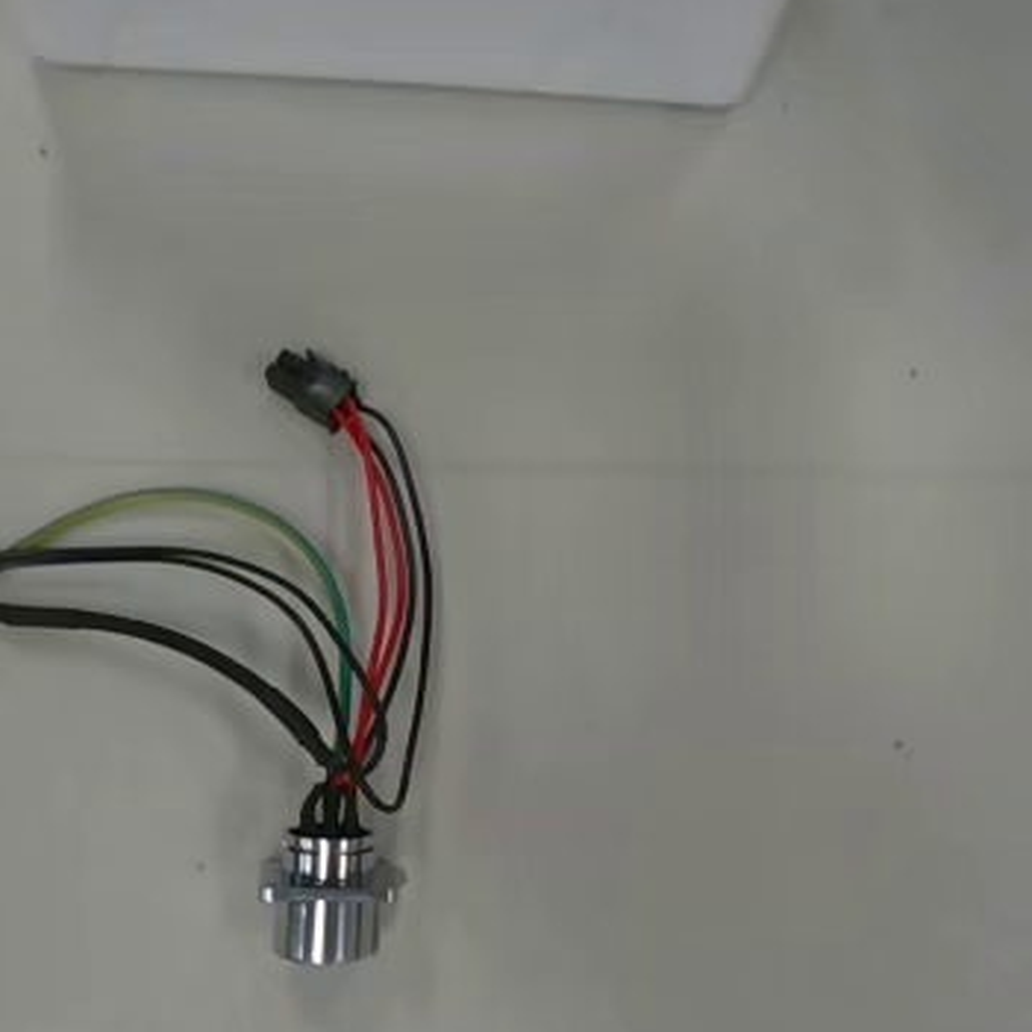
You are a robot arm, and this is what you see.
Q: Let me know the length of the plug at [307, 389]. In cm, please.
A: The length of the plug at [307, 389] is about 2.4 cm.
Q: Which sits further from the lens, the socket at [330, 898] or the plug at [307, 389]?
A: Given the plug at [307, 389] and the socket at [330, 898], the farther one from the lens is the plug.
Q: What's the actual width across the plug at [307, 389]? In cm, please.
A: A grasp on the plug at [307, 389] requires a jaw opening of about 1.7 cm.
